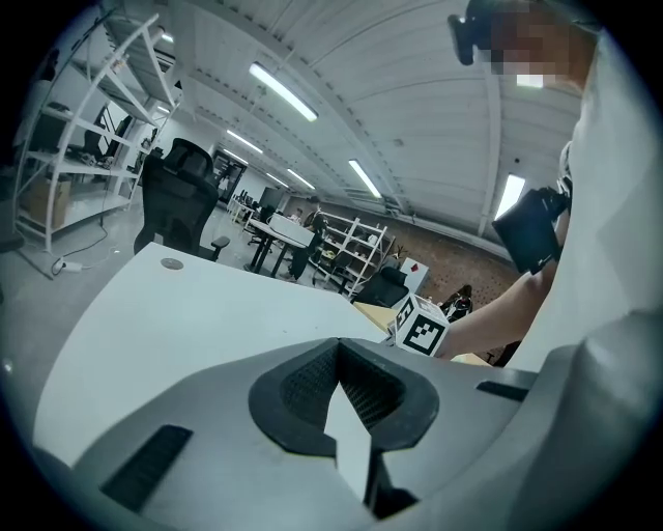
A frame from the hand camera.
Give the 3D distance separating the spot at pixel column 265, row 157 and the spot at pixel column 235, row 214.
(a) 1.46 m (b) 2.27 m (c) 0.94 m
b
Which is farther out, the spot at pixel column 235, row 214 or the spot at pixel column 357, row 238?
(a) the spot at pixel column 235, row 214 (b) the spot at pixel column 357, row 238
a
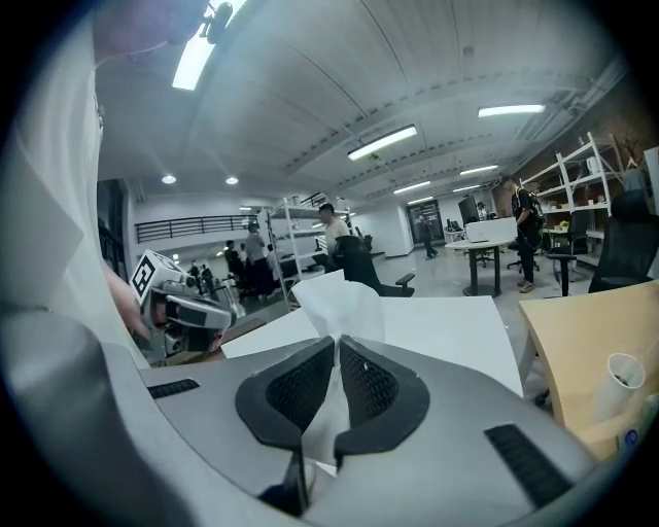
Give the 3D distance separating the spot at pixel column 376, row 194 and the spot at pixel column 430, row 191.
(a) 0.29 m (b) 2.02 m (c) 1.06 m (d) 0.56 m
b
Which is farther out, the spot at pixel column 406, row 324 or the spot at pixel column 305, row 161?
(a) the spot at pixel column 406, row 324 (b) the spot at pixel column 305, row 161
b
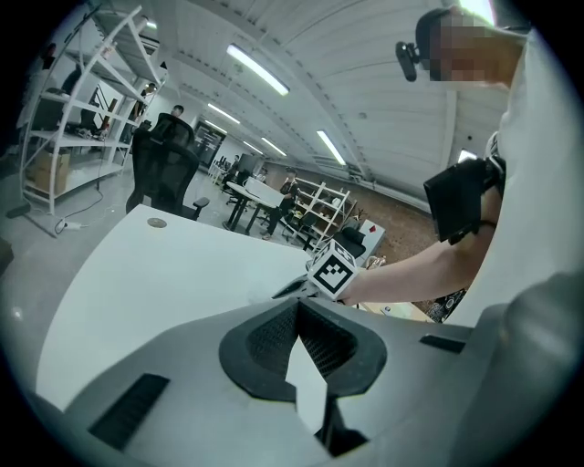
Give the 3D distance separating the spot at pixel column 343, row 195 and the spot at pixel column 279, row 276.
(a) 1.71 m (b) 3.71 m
b
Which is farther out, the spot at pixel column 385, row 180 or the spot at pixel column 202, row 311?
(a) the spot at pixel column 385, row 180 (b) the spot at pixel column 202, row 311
a
